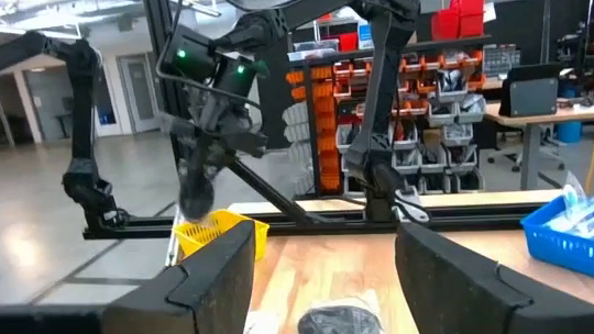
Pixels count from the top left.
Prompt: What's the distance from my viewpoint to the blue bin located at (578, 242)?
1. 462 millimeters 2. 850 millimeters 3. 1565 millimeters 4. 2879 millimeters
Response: 1

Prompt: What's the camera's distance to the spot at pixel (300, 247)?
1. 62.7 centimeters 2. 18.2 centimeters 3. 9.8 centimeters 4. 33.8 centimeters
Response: 1

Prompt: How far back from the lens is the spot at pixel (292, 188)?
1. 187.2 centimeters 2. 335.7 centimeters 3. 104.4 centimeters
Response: 2

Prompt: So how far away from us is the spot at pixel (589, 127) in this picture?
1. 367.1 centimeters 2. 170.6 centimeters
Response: 1

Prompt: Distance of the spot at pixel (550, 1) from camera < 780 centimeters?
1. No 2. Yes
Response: 2

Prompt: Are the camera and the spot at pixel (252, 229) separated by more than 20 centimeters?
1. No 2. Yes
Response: 1

